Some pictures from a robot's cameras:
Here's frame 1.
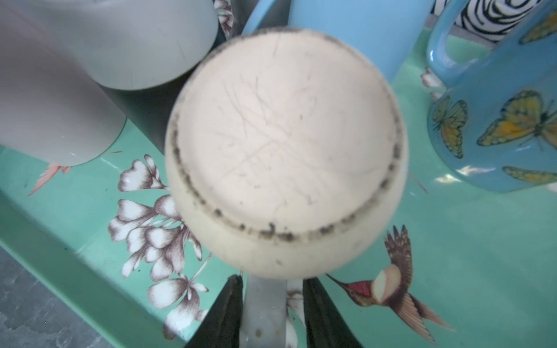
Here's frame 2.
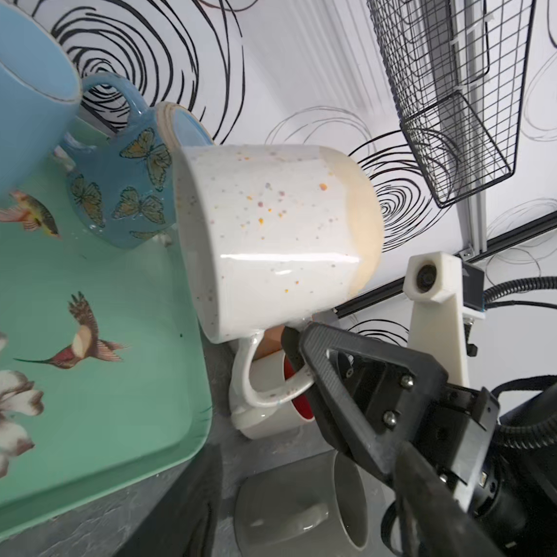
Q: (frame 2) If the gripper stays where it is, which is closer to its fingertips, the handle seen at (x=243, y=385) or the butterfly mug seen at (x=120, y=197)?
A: handle
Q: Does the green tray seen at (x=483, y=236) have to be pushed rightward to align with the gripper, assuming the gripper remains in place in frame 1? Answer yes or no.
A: No
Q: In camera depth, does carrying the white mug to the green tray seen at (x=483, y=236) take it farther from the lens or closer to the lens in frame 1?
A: farther
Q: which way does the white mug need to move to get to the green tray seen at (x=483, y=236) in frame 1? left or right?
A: right
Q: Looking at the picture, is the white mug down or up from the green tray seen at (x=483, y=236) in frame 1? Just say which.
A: up
